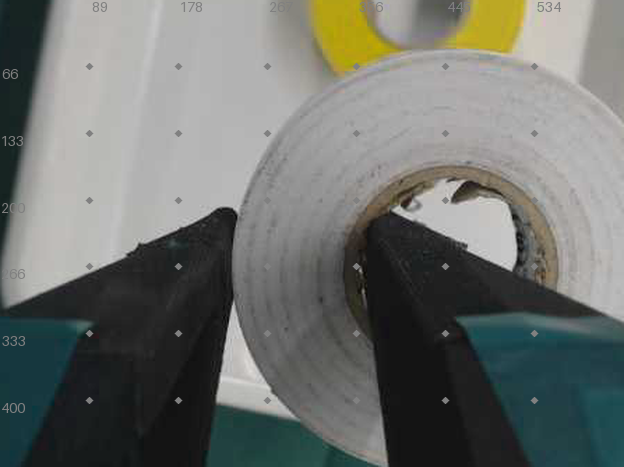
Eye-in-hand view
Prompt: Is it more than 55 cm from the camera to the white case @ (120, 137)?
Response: No.

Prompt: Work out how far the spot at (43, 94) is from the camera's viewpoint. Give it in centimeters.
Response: 28.7 cm.

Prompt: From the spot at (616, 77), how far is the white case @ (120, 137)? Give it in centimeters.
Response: 18.2 cm.

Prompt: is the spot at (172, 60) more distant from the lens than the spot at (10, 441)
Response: Yes.

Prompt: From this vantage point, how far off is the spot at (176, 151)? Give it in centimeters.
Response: 33.0 cm.

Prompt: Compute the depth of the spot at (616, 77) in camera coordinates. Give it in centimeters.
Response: 32.1 cm.

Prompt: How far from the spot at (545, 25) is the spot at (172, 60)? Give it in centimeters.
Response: 13.7 cm.

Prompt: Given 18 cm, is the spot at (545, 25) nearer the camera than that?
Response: No.

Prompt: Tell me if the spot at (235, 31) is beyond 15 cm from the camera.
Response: Yes.

